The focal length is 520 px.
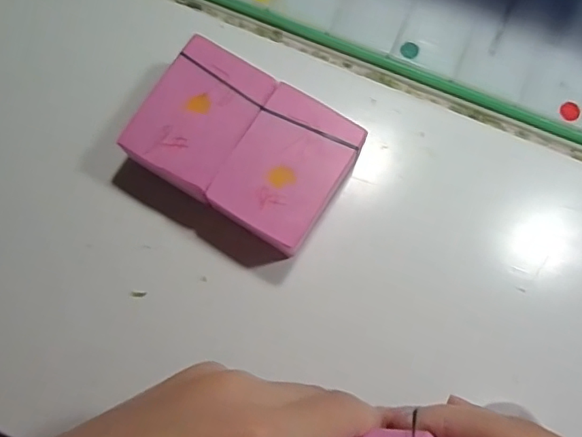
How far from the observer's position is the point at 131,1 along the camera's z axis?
1.024 feet

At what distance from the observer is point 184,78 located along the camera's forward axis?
10.62 inches

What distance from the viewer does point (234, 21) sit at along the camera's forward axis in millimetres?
315

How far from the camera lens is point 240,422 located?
157 millimetres

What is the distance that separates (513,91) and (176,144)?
18.8 cm

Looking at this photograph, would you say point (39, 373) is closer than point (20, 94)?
Yes

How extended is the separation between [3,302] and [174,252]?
9.7cm

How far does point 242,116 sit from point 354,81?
0.08m

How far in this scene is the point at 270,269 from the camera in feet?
0.92

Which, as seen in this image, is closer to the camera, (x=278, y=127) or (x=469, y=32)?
(x=278, y=127)

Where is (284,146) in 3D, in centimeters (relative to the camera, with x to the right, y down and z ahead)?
(-0.3, -3.6, 26.1)

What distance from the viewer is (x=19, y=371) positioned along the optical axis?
0.27 meters

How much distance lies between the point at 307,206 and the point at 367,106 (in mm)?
82

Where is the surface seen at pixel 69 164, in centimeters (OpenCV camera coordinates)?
(-12.5, -3.0, 29.6)

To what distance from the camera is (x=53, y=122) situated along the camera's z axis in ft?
0.98

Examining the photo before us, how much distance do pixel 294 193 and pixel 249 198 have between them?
22mm

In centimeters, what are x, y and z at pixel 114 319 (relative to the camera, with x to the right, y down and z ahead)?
(-9.2, 5.3, 27.3)

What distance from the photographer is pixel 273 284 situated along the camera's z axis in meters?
0.28

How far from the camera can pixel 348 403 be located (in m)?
0.18

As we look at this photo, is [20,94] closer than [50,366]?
No

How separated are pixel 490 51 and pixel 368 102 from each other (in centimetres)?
7.5
